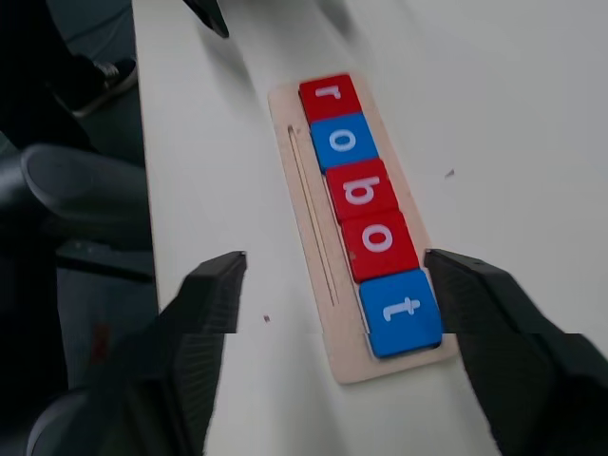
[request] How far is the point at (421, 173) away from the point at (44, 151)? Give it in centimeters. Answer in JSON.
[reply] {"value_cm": 34.5}
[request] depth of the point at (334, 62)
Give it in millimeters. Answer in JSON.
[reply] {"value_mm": 227}
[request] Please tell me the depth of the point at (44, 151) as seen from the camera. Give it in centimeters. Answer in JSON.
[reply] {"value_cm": 34.9}
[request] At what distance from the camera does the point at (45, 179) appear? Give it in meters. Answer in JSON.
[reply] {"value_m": 0.342}
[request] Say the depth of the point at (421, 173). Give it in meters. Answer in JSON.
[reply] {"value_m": 0.189}
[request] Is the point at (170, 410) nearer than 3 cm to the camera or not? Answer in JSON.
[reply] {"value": false}
